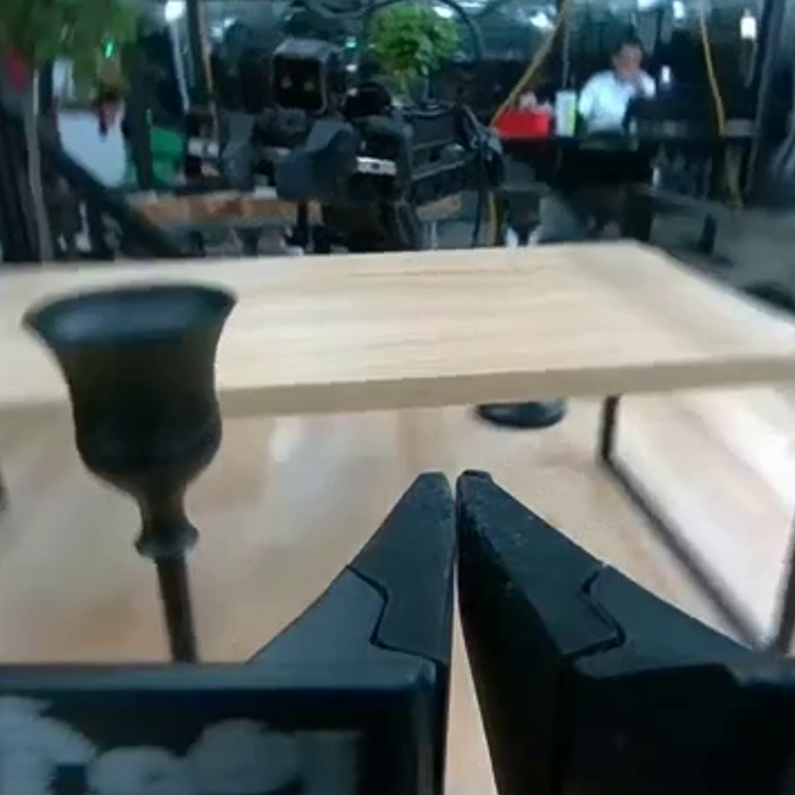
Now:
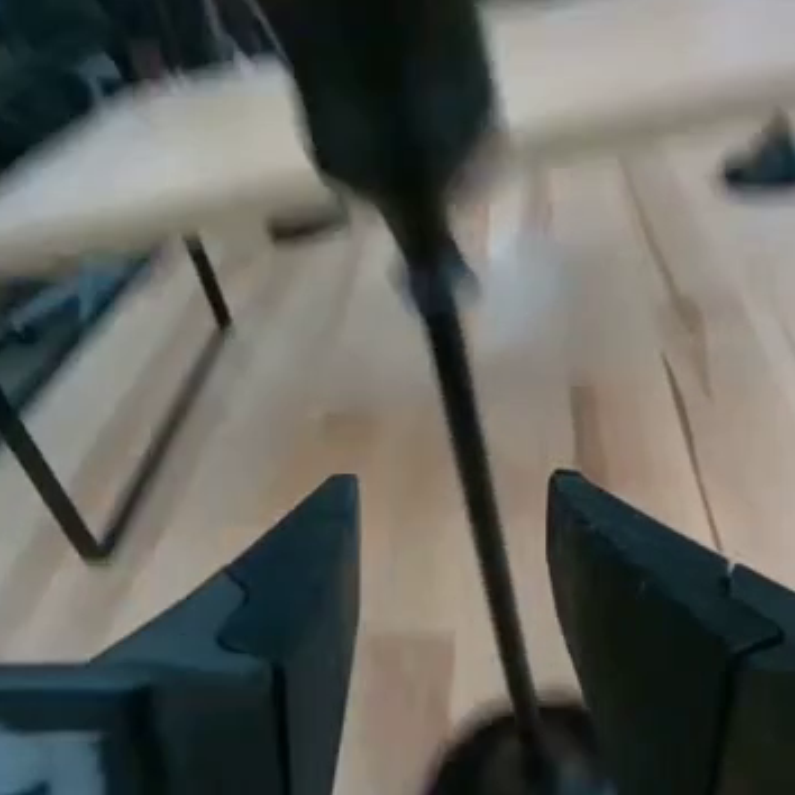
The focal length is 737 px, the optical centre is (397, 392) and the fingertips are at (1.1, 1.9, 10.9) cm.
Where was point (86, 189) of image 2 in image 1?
out of view
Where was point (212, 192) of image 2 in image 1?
[7, 392]
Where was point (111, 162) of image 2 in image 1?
out of view
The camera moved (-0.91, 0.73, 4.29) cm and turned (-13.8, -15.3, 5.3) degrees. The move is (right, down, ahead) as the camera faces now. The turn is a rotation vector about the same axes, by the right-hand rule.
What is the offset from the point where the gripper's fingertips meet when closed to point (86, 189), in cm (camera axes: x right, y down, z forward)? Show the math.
Match in image 1: out of view, so can't triangulate
Depth by eye ≈ 24.6 cm
Right of the camera = (x − centre x) × depth / focal length = (86 − 397) × 24.6 / 737 = -10.4 cm
Down from the camera = (y − centre y) × depth / focal length = (189 − 392) × 24.6 / 737 = -6.8 cm
From the fingertips = (right, down, depth) − fingertips = (-10.4, -6.8, 24.6) − (1.1, 1.9, 10.9) = (-11.5, -8.7, 13.7) cm
Would closing now pinch that exact spot? no
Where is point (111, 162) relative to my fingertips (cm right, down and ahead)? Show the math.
Match in image 1: out of view, so can't triangulate
Depth by eye ≈ 27.3 cm
Right of the camera = (x − centre x) × depth / focal length = (111 − 397) × 27.3 / 737 = -10.6 cm
Down from the camera = (y − centre y) × depth / focal length = (162 − 392) × 27.3 / 737 = -8.5 cm
From the fingertips = (right, down, depth) − fingertips = (-10.6, -8.5, 27.3) − (1.1, 1.9, 10.9) = (-11.7, -10.4, 16.4) cm
Would closing now pinch that exact spot? no
